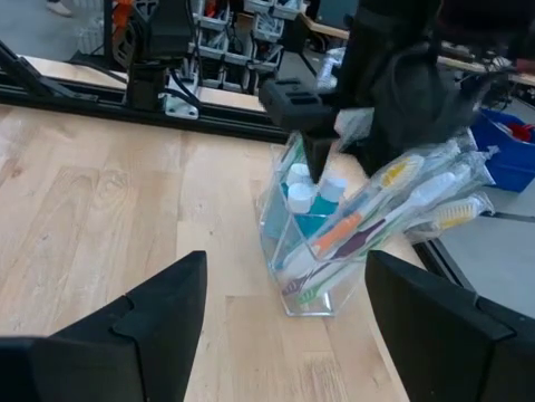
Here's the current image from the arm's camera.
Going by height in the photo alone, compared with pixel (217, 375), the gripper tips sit higher.
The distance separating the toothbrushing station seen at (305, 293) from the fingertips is 23.4 centimetres.
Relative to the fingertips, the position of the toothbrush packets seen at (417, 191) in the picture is higher.
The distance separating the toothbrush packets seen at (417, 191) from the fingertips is 17.4 centimetres.
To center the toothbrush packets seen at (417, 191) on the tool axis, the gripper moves 10.3 centimetres right and 2.4 centimetres down.
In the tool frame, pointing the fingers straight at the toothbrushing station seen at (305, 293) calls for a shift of 3.9 centimetres right and 13.8 centimetres down.
